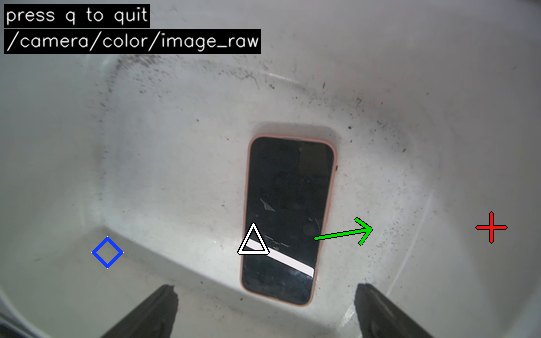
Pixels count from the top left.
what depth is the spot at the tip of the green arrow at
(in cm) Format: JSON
{"estimate_cm": 16.5}
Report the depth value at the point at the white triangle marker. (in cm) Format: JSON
{"estimate_cm": 18.9}
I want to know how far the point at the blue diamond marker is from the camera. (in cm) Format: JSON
{"estimate_cm": 23.4}
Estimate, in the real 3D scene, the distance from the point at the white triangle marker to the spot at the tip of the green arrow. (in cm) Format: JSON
{"estimate_cm": 10.8}
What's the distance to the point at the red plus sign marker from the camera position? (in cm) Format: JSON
{"estimate_cm": 14.5}
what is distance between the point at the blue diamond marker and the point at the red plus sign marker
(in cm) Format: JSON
{"estimate_cm": 38.3}
